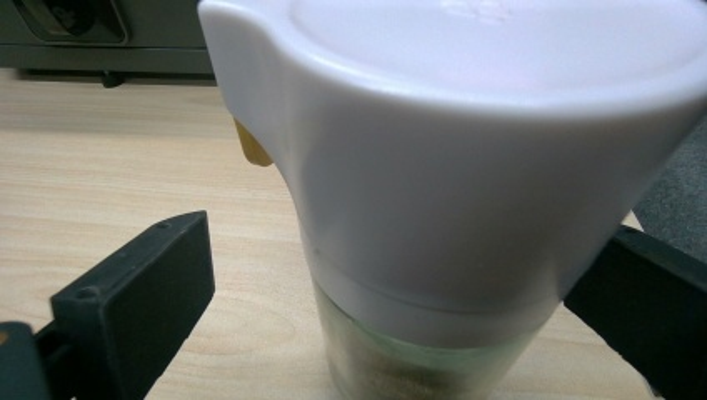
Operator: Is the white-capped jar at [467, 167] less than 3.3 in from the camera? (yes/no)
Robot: Yes
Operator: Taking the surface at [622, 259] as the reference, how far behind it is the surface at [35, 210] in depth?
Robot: 7.2 in
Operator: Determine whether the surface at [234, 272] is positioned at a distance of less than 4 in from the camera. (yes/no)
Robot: No
